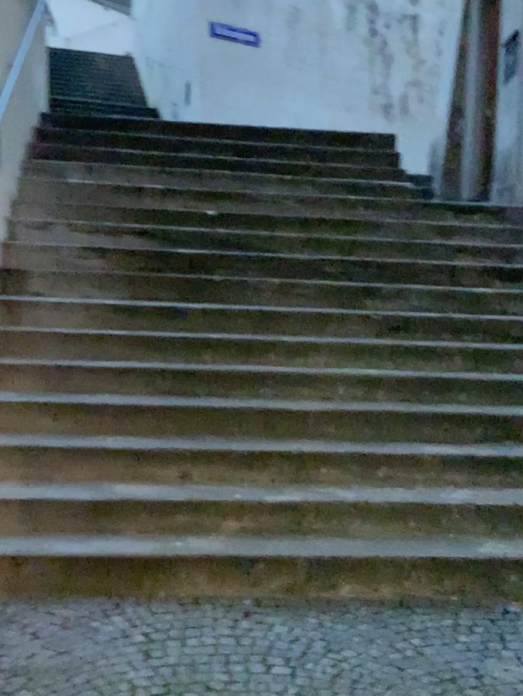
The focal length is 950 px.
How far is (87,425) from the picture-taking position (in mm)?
4421

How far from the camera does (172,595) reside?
11.9 ft

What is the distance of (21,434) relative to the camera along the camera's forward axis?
429cm

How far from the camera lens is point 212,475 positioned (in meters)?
4.18

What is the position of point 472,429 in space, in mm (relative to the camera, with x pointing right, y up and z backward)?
(1028, -402, -4586)

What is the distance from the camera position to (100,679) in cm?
283

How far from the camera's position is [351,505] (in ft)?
13.4

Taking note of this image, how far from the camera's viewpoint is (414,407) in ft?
15.5

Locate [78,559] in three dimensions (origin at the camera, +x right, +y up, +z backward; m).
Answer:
(-0.72, -0.84, -3.76)

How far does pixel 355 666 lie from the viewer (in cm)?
303

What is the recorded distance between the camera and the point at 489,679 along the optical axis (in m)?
2.95
